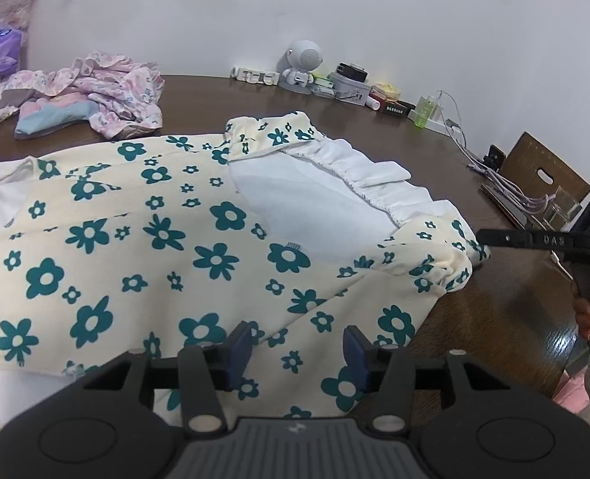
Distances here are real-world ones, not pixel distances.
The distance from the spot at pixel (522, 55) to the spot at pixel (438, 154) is 1066 mm.
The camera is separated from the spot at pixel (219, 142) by 338 mm.
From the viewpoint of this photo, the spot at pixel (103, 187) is 219 mm away.
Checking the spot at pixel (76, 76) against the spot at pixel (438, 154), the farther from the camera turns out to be the spot at pixel (438, 154).
